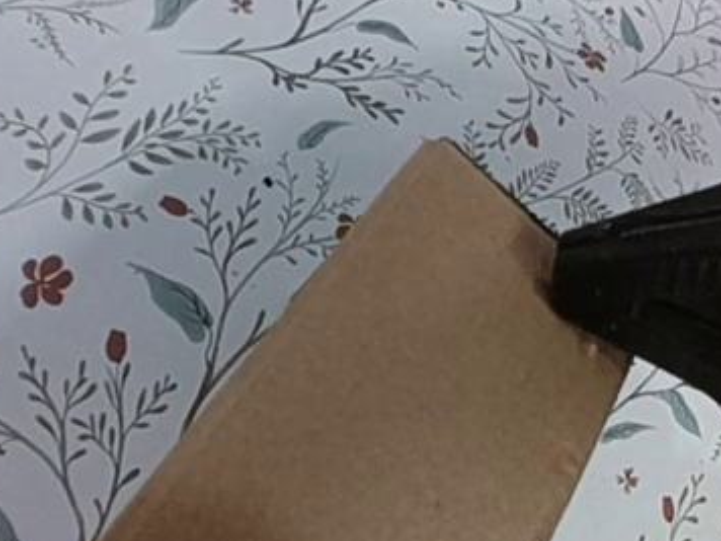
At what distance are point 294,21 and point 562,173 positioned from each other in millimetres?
131

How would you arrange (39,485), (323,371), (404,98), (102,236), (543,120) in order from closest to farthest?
(323,371), (39,485), (102,236), (404,98), (543,120)

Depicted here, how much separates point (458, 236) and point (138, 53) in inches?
6.28

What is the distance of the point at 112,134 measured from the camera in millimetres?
217

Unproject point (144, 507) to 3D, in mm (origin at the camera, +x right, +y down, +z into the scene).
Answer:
(-31, 33, 91)

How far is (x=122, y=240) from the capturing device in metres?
0.21

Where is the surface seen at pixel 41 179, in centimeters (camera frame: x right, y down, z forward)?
(-10.1, -2.9, 20.2)

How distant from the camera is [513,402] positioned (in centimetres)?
11.7

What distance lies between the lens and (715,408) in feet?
0.92

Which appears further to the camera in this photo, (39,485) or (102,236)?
(102,236)

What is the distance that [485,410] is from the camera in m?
0.11

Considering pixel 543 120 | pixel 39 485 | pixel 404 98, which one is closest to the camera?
pixel 39 485

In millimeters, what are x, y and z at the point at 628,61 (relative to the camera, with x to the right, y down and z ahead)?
(145, -116, 346)

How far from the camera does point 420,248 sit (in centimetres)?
12.3

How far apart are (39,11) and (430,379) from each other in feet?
0.67

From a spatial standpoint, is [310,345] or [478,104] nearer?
[310,345]

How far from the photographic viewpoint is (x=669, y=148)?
1.089ft

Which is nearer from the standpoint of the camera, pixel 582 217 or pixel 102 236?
pixel 102 236

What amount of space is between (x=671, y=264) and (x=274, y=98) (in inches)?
6.84

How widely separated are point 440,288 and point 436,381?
0.056ft

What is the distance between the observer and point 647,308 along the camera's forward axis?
120 millimetres

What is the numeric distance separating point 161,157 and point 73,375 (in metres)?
0.08

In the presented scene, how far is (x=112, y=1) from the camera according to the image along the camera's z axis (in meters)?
0.23
